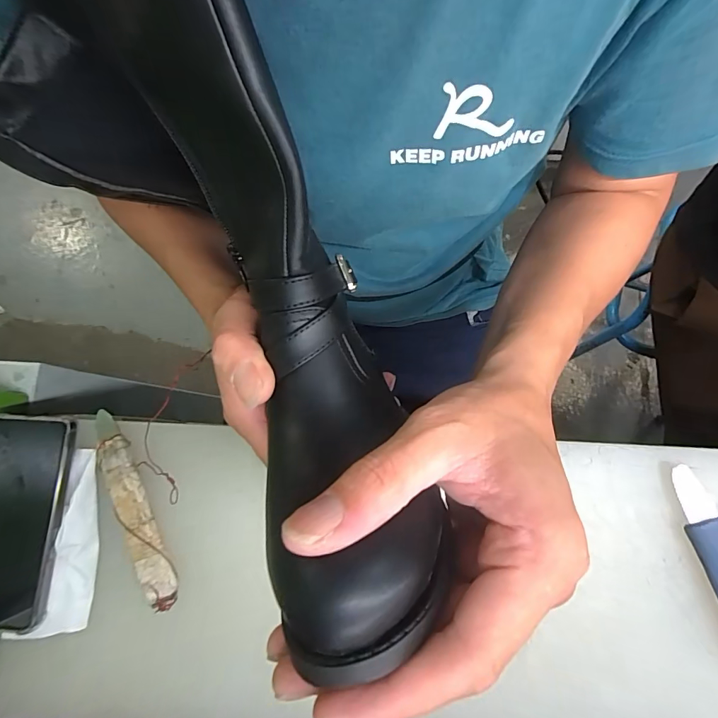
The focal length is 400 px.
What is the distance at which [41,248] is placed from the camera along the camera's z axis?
1264 millimetres

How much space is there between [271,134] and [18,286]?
5.203 feet

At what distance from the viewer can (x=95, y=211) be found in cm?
135.0

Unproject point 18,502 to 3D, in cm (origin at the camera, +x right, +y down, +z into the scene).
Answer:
(-32.0, 13.4, 40.2)

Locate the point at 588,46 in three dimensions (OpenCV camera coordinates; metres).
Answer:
(0.109, -0.148, 0.178)

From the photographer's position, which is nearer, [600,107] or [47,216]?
[600,107]

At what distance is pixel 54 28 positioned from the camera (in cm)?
20.8

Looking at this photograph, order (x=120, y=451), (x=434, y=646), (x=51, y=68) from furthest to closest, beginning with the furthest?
(x=120, y=451) → (x=51, y=68) → (x=434, y=646)

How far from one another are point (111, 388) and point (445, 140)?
0.48 meters

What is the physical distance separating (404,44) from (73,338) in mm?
1305

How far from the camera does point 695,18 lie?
0.17m

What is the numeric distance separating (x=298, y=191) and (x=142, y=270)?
4.484 feet

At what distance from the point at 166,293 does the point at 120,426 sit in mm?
1106

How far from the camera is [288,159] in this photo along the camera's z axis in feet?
0.53

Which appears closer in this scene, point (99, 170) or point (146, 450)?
point (99, 170)

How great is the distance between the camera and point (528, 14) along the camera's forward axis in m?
0.16

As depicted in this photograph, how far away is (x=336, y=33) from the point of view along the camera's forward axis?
0.571 feet

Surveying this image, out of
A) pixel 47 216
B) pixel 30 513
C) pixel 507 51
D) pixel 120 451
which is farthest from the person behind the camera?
pixel 47 216

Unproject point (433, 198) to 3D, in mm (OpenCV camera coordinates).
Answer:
(50, -108, 262)

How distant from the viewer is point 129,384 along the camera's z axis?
1.755ft

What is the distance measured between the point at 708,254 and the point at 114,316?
55.85 inches

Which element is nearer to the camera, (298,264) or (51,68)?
(298,264)

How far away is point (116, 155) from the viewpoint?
0.722 feet
